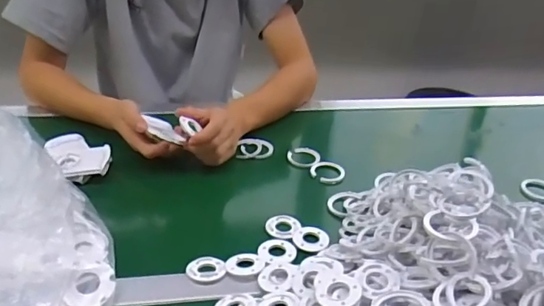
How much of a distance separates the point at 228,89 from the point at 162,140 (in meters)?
0.32

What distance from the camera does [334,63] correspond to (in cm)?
277.6

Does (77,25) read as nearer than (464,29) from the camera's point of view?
Yes

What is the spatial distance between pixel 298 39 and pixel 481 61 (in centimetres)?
172.4

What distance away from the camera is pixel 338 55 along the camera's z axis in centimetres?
275.4

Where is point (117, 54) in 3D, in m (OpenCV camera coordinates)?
(-0.288, -0.183, 0.925)

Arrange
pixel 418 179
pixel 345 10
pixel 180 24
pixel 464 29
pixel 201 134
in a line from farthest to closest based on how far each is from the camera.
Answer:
pixel 345 10, pixel 464 29, pixel 180 24, pixel 201 134, pixel 418 179

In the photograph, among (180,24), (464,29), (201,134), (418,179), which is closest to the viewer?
(418,179)

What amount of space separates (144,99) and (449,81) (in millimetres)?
1909

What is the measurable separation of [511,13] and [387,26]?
57.5 cm

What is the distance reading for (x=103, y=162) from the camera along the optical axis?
27.20 inches

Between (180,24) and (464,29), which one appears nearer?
(180,24)

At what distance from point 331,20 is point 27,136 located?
2.27 meters

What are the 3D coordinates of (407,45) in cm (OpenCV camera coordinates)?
(68.6, -54.4, 251.4)

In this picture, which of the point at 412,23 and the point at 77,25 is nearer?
the point at 77,25

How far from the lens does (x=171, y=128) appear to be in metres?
0.75

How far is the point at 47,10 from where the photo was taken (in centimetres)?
80.9

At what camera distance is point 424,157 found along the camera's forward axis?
36.40 inches

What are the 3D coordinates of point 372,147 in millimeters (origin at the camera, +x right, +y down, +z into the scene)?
(201, -11, 988)

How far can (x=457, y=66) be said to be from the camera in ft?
8.01

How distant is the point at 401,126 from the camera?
37.32 inches

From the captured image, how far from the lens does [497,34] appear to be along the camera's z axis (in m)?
2.26

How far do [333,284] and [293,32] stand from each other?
581mm
